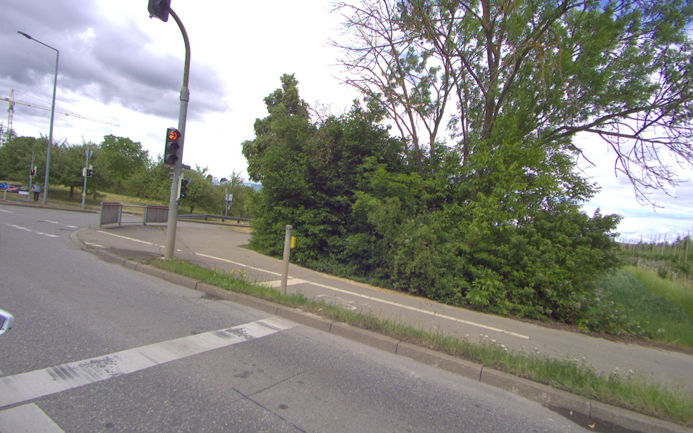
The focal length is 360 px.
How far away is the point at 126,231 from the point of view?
599 inches

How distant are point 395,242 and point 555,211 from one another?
14.7ft

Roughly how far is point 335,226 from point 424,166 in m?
4.27

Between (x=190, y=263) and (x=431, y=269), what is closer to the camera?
(x=190, y=263)

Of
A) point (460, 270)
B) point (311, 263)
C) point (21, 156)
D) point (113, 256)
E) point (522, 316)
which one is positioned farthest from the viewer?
point (21, 156)

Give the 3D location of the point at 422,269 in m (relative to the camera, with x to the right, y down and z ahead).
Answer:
(2.02, 1.14, 9.73)

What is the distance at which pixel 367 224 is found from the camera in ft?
36.6

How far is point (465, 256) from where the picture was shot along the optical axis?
9.82m

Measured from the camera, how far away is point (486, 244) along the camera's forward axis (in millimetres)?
9372

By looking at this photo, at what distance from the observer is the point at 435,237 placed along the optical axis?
975 cm

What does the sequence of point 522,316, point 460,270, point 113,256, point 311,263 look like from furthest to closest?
point 311,263 → point 460,270 → point 522,316 → point 113,256

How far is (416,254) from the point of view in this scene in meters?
9.61

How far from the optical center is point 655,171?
10.1 metres

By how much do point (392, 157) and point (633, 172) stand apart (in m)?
8.25

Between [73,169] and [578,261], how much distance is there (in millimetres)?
44447

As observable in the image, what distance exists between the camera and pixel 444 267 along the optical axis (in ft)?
31.8

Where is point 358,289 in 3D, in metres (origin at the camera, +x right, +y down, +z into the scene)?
(0.26, 1.60, 9.28)

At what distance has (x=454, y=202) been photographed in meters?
12.2

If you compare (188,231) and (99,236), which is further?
(188,231)

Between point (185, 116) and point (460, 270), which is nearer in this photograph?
point (185, 116)

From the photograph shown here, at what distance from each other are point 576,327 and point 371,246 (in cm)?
567

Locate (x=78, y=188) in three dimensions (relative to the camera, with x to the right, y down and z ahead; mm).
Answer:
(-31748, -4240, 41908)

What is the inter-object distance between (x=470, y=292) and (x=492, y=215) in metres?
2.05
